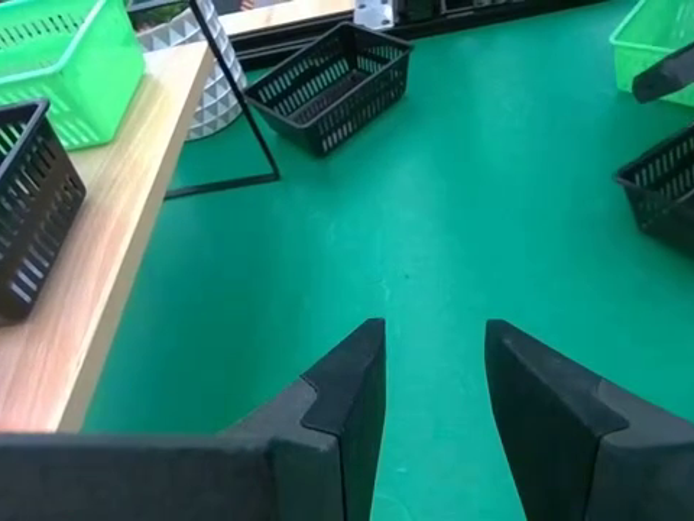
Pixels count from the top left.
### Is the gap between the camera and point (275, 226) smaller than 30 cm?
no

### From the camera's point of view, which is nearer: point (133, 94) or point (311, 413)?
Point (311, 413) is nearer the lens.

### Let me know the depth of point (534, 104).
About 45.4 cm.

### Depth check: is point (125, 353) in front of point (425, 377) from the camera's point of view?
no

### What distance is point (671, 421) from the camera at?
It's 5.6 cm away.

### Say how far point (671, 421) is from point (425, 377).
approx 27.0 cm

